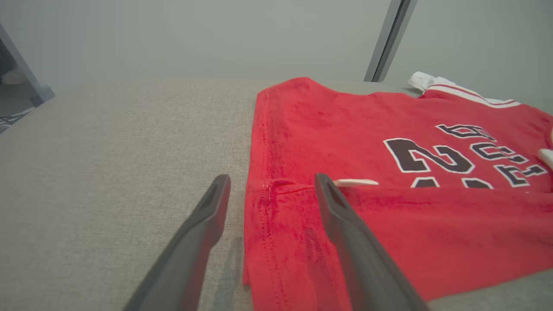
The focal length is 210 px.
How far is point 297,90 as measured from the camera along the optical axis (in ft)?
0.822

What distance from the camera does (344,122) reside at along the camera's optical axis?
0.237 m

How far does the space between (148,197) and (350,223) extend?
16.0 centimetres

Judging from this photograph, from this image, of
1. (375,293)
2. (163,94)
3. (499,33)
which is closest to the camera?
(375,293)

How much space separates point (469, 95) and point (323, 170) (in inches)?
10.83

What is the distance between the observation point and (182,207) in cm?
16.4

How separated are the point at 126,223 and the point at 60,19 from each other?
0.635 m

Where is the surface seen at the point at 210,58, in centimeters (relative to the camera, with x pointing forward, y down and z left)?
(56.4, -28.8, 17.8)

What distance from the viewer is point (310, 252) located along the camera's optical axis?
0.133 meters

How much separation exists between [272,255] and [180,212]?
80 mm

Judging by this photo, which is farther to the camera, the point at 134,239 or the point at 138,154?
the point at 138,154

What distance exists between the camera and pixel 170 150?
0.678 ft

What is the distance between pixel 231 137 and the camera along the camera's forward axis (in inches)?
8.80

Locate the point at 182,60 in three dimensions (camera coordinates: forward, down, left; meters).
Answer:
(0.559, -0.282, 0.253)

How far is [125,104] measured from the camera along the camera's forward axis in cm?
27.1

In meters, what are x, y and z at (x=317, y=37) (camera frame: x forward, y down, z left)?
(0.556, -0.341, -0.109)

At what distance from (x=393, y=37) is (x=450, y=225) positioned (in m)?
0.630

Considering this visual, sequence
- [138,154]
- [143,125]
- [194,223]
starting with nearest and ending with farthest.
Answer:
[194,223], [138,154], [143,125]

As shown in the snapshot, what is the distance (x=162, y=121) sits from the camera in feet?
0.795

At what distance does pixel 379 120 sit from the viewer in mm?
243

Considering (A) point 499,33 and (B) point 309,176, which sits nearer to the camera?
(B) point 309,176

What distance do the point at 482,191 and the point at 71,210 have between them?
330 mm

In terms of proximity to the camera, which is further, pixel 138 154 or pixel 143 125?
pixel 143 125
